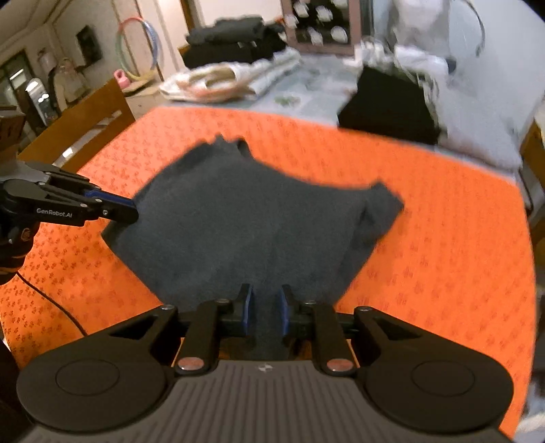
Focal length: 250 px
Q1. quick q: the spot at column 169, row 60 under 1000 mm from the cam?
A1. No.

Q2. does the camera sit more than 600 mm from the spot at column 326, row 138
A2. No.

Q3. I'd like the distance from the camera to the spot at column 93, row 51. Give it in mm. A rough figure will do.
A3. Approximately 2484 mm.

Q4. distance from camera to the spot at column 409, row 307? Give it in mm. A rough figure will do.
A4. Approximately 186 mm.

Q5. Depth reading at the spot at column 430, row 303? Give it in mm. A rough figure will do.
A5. Approximately 183 mm.

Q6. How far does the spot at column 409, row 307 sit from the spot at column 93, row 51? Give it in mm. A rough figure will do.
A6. Approximately 4630 mm.

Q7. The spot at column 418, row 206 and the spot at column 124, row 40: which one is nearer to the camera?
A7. The spot at column 418, row 206.

